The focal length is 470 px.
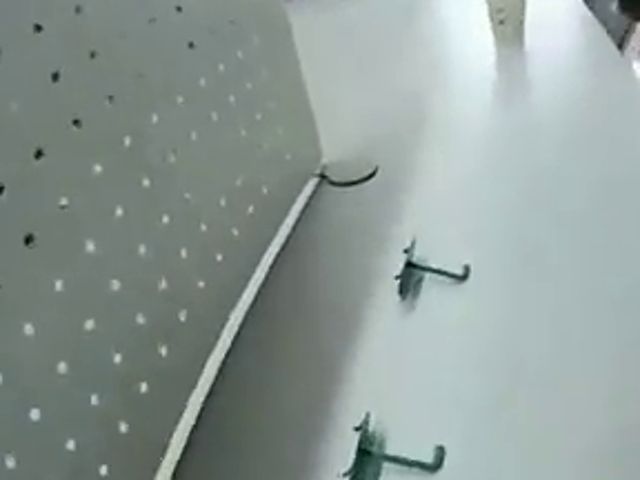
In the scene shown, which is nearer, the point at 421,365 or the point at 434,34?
the point at 421,365

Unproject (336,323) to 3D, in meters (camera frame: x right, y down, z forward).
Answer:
(0.010, 0.054, 0.302)

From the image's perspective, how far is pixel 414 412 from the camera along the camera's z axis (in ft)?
0.77

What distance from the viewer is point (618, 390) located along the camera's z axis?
0.659ft

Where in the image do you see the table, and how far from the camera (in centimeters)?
(590, 327), 23.8 centimeters

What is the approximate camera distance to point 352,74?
704 mm

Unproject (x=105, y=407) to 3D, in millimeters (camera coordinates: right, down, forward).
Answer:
(-113, 79, 211)

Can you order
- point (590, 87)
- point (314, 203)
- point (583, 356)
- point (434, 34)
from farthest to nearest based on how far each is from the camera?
point (434, 34) > point (590, 87) > point (314, 203) > point (583, 356)

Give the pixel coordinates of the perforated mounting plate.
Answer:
[12, 194]

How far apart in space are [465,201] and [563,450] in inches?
8.84

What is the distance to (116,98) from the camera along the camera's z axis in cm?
22.2

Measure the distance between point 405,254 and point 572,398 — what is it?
16.1 cm

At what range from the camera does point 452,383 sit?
24.0 cm

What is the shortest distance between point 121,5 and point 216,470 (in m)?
0.26

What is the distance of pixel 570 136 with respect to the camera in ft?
1.34

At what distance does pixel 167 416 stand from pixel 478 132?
387 millimetres

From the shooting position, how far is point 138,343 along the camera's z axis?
23.8 cm

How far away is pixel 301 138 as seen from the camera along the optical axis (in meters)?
0.42

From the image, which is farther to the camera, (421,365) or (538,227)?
(538,227)
